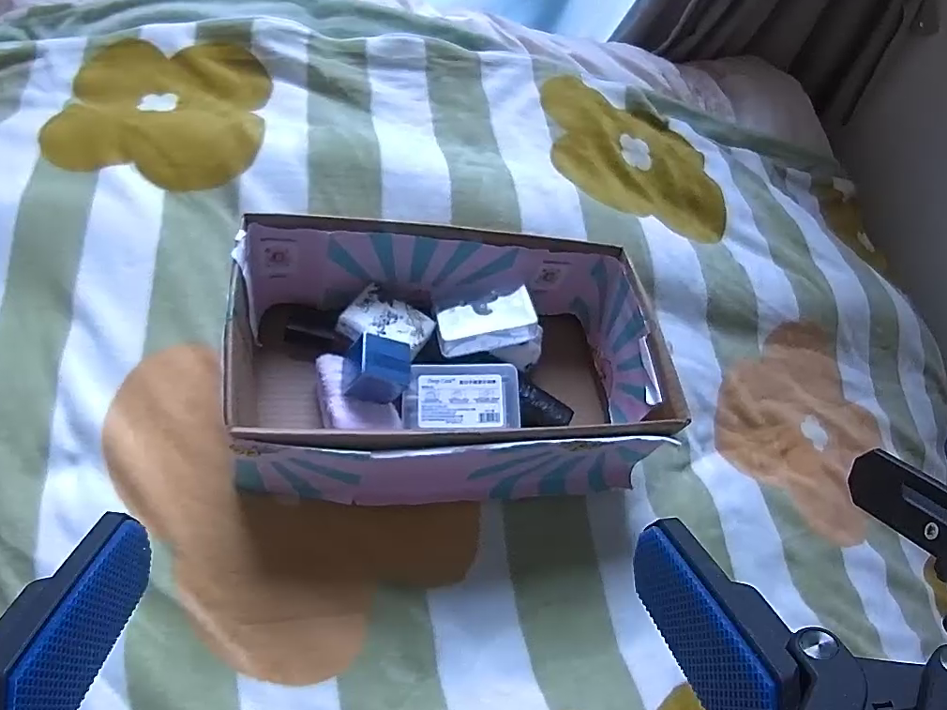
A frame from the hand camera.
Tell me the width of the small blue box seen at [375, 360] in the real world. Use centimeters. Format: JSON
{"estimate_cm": 4.5}
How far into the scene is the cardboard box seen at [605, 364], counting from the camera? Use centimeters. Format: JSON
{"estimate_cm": 48.7}
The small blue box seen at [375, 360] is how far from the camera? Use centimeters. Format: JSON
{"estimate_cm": 39.8}
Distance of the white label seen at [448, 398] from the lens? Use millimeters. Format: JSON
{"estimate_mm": 425}
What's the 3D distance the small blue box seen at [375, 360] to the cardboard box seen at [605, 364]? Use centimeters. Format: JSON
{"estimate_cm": 21.7}
